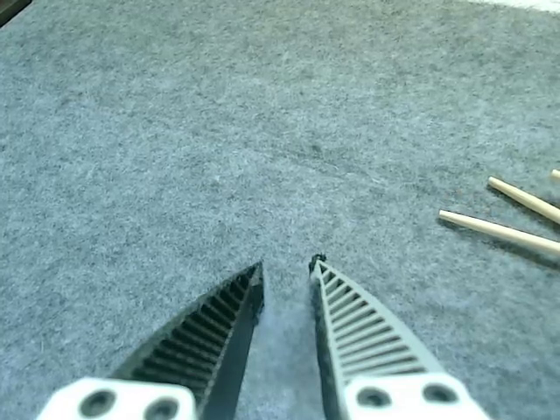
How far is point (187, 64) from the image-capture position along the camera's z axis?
0.305 m

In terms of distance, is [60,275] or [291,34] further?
[291,34]

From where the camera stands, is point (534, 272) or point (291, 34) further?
point (291, 34)

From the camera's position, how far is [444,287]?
0.581ft

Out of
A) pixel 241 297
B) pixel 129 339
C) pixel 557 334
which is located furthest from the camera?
pixel 129 339

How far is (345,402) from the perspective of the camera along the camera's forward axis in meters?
0.075

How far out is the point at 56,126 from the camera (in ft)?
0.962

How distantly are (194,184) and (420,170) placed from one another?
13.0 cm

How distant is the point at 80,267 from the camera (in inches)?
8.73

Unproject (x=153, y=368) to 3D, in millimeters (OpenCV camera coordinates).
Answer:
(-28, 35, 88)

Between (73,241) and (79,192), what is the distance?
0.121 feet

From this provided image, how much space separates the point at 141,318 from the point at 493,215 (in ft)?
0.590

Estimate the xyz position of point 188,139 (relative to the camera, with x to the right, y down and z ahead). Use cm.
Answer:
(-6.0, -4.7, 26.0)

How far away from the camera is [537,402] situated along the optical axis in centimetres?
14.8

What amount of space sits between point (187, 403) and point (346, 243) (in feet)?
0.446

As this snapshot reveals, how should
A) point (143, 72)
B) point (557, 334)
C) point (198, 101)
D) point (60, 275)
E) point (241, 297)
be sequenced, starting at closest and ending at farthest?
point (241, 297) → point (557, 334) → point (60, 275) → point (198, 101) → point (143, 72)

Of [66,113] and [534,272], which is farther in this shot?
[66,113]

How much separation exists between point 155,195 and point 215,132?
57 millimetres

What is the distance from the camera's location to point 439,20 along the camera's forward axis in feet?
0.901

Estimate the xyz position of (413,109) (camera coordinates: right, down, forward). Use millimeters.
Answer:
(79, -60, 236)

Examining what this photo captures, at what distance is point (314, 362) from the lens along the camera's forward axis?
17.1cm

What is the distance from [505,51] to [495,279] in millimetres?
156

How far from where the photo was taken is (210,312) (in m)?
0.114
